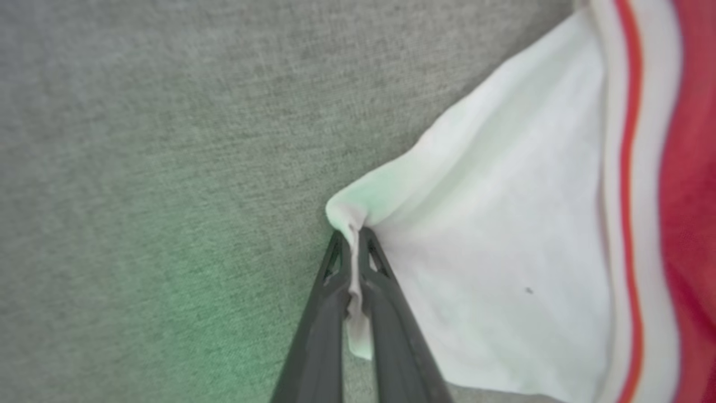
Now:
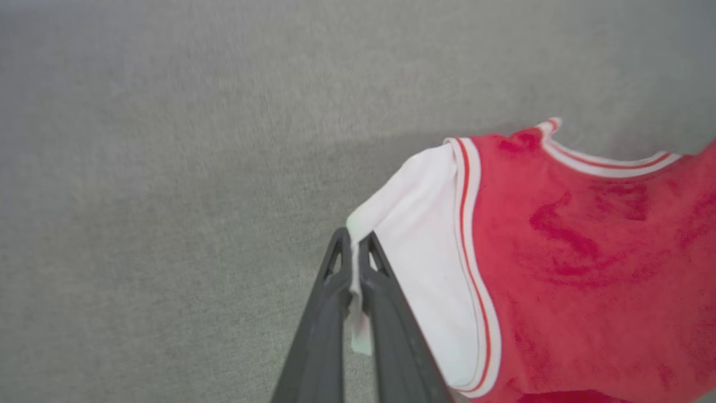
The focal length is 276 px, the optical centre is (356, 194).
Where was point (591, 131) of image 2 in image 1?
out of view
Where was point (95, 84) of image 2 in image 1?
out of view
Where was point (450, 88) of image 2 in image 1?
out of view
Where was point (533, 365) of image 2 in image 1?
out of view
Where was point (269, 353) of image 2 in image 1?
[223, 377]
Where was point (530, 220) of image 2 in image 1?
out of view
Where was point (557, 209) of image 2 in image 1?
out of view
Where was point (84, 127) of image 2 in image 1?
out of view
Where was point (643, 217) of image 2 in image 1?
out of view
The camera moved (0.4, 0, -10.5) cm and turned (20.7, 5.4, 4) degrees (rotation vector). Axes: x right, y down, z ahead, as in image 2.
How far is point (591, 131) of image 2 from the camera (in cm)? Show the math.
Match in image 1: out of view, so can't triangulate
Estimated depth ≈ 22.8 cm
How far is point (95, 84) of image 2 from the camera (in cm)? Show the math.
Match in image 1: out of view, so can't triangulate
Estimated depth ≈ 17.1 cm
